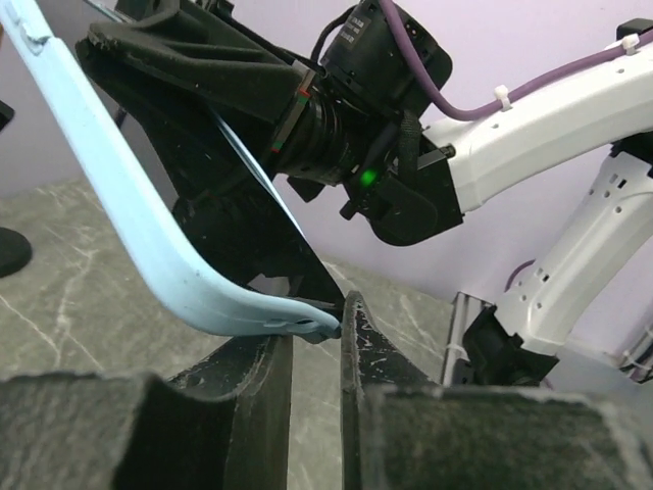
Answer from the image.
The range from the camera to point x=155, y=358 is 19.4 in.
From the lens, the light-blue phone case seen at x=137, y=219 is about 3.3 in away.
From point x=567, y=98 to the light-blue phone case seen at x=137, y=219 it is 12.1 in.
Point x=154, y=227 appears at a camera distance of 3.2 in.
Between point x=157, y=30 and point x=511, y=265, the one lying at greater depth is point x=511, y=265.
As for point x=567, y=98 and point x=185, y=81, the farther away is point x=567, y=98.
